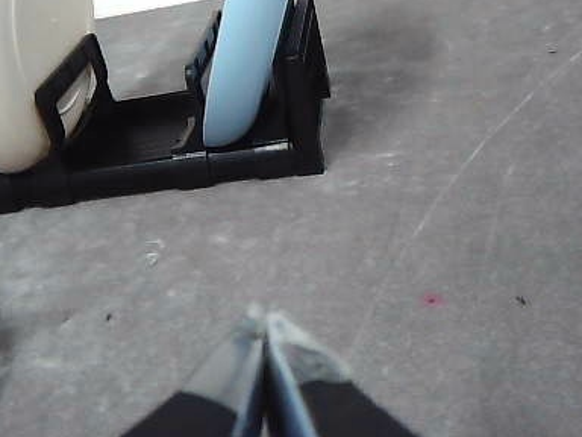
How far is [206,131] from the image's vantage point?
0.402 meters

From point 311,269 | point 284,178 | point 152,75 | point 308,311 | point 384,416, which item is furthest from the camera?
point 152,75

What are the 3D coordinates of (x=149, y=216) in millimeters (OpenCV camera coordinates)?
(-86, -1, 413)

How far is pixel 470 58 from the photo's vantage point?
19.62 inches

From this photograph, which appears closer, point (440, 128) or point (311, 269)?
point (311, 269)

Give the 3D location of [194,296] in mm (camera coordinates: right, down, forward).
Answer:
(-49, 39, 344)

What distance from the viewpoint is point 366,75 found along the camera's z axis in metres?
0.512

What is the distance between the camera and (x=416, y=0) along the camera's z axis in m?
0.616

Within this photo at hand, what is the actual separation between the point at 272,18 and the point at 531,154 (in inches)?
6.40

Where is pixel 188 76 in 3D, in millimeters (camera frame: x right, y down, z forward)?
(-64, -88, 420)

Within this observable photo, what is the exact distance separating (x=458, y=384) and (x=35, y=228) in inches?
11.18

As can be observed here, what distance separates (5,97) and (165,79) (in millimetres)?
221

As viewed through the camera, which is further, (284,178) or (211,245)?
(284,178)

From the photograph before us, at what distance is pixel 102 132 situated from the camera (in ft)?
1.634

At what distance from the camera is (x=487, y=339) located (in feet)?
0.930

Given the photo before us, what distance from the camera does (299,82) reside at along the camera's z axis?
0.383 m

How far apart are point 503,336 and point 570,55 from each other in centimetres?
26.3

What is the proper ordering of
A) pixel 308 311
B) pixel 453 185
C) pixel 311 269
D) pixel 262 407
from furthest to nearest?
pixel 453 185, pixel 311 269, pixel 308 311, pixel 262 407

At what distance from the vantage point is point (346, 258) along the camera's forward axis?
0.343m

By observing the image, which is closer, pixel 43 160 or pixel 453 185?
pixel 453 185

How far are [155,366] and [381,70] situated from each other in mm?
301

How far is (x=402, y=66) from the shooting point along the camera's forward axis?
511mm

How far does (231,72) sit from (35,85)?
137 millimetres
